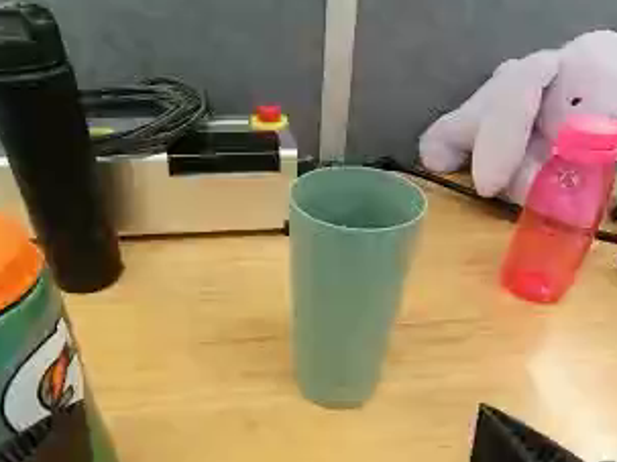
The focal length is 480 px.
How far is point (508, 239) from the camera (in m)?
0.596
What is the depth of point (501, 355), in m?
0.440
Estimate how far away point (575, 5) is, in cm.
68.9
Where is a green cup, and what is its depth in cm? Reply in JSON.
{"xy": [351, 296], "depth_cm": 31.2}
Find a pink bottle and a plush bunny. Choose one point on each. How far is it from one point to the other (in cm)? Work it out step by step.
Pink bottle: pixel (563, 214), depth ≈ 44.0 cm
Plush bunny: pixel (550, 106), depth ≈ 53.5 cm
Offset across the image ≈ 14.4 cm
Depth offset = 53.5 − 44.0 = 9.5 cm
Total distance = √(offset across the image² + depth offset²) = √(14.4² + 9.5²) = 17.3 cm
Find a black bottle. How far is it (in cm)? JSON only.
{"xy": [47, 143], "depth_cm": 41.4}
